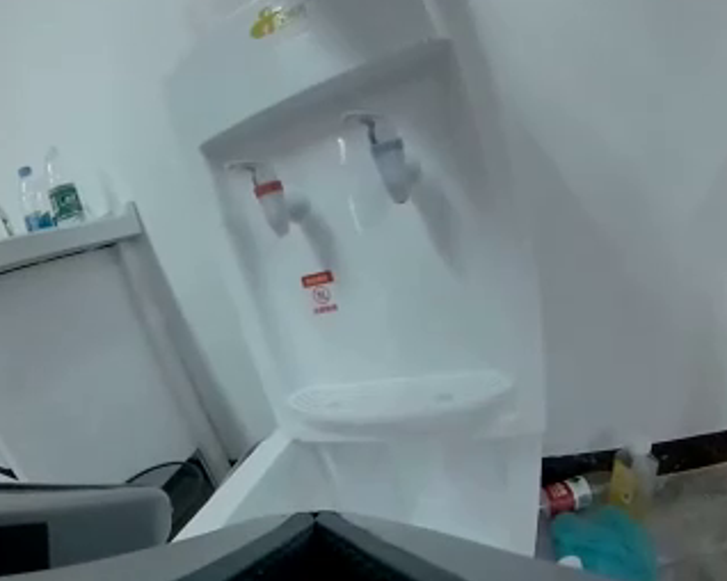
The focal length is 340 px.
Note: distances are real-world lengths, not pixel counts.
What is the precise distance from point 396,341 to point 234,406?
56.2cm

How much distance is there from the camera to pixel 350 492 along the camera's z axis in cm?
41.9

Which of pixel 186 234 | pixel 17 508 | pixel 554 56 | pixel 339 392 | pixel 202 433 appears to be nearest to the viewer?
pixel 17 508

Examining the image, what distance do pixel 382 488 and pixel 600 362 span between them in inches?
16.65

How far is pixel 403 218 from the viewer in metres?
0.309

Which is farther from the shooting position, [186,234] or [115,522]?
[186,234]

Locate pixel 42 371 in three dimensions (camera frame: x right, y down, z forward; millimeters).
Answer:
(-545, 125, 431)

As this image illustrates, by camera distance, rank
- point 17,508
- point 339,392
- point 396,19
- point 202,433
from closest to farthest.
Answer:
1. point 17,508
2. point 396,19
3. point 339,392
4. point 202,433

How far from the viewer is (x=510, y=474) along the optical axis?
358mm

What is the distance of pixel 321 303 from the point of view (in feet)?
1.146

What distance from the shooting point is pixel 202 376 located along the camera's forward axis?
0.736m

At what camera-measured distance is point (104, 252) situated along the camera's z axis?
0.603 metres

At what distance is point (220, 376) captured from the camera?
2.366ft

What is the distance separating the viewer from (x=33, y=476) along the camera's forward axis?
0.360 metres

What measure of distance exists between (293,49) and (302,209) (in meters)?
0.140

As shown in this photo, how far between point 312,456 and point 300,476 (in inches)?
1.23

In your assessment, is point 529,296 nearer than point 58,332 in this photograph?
Yes

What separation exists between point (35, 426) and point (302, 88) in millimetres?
635

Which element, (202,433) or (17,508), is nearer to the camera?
(17,508)

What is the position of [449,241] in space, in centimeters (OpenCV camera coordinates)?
(7.5, -4.4, 30.4)

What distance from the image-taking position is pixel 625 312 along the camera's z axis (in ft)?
1.652

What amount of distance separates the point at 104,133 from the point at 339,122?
0.665 meters

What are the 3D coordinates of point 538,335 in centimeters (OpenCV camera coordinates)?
(14.9, 3.5, 28.0)
